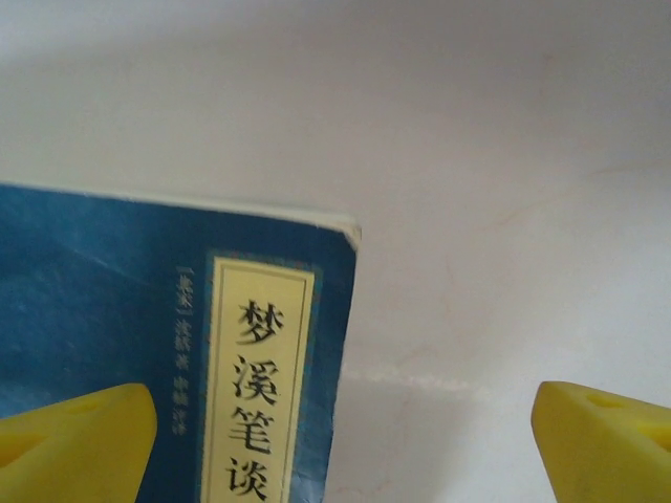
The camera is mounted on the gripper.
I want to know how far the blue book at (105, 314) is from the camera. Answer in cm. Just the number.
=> 12.4
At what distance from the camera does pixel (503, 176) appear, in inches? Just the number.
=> 5.6
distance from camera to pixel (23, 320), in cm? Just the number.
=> 12.2
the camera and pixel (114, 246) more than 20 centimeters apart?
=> no
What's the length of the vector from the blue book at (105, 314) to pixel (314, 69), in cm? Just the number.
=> 9.8
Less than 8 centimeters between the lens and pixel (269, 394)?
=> no
